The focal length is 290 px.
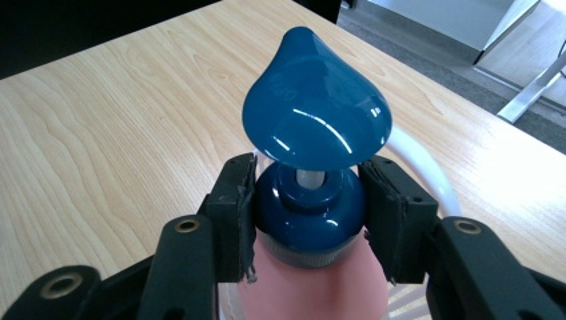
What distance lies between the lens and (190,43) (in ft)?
1.320

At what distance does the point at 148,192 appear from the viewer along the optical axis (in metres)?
0.262

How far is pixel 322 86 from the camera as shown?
0.201 feet

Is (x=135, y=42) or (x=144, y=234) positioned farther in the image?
(x=135, y=42)

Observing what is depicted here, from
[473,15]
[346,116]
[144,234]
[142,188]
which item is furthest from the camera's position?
[473,15]

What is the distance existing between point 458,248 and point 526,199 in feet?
0.926

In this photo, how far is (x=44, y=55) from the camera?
87.0 centimetres

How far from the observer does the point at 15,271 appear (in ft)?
0.723

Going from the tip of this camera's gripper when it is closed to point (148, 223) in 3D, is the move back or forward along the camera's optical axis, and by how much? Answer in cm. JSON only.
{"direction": "forward", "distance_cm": 13.2}

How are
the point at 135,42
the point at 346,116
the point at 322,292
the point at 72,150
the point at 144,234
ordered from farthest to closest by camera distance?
the point at 135,42 > the point at 72,150 > the point at 144,234 > the point at 322,292 > the point at 346,116

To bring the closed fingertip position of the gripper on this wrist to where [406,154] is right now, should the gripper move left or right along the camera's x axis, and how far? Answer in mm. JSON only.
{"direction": "right", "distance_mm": 36}

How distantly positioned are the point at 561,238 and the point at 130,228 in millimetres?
364

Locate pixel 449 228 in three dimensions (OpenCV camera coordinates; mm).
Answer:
(38, 16, 65)

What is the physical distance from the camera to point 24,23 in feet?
2.613

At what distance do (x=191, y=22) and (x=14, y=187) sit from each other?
30.9 cm

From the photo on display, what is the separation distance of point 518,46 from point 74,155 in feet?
6.339

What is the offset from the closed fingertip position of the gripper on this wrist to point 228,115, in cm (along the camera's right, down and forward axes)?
(-6.8, -5.6, 20.9)

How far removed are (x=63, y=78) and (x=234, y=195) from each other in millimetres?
395

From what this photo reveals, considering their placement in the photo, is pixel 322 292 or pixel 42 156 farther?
pixel 42 156

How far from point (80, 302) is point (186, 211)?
208mm

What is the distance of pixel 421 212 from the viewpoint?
2.80 inches

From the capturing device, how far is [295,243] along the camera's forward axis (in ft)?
0.257

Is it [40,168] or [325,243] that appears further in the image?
[40,168]

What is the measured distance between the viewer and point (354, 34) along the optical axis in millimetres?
1540

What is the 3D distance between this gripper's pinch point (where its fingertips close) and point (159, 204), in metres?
0.188

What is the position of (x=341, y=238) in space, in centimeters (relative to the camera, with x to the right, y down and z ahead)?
(1.6, 2.1, 7.8)

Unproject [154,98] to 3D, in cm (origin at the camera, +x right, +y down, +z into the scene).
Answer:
(-14.9, -7.2, 33.5)
